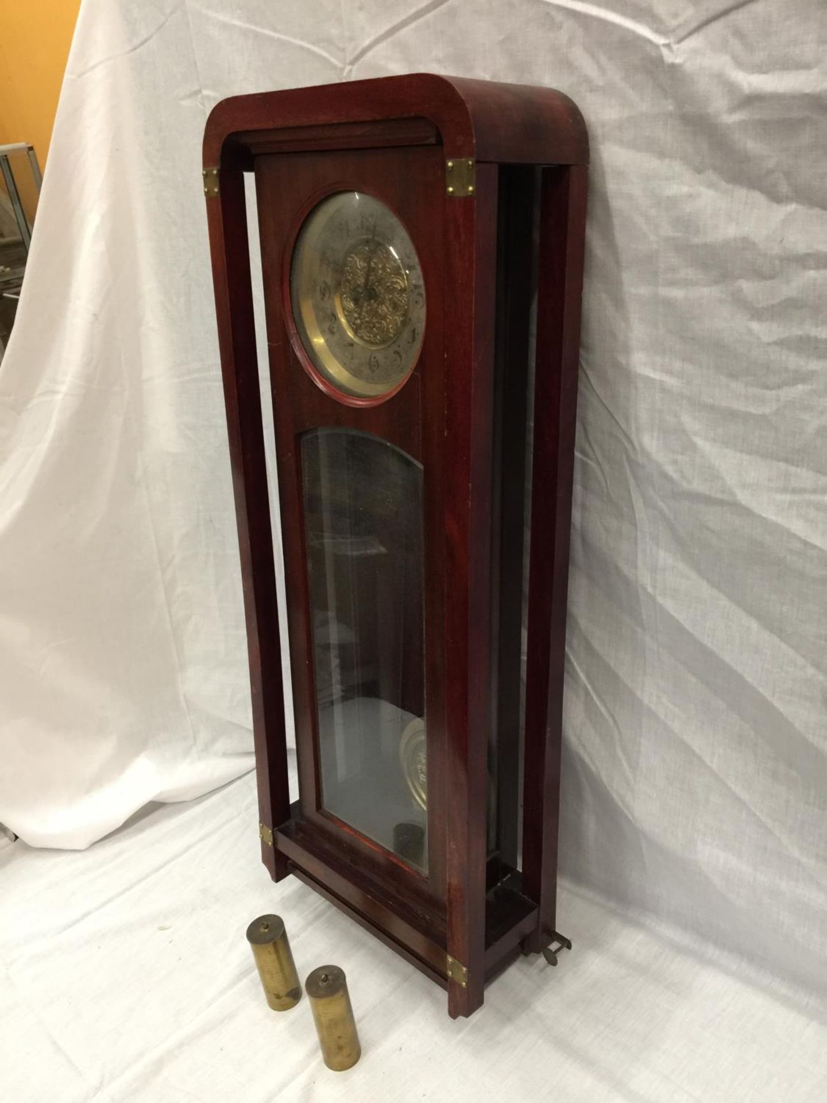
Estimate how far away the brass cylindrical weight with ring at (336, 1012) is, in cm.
95.3
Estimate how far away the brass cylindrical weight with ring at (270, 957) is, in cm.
103.3
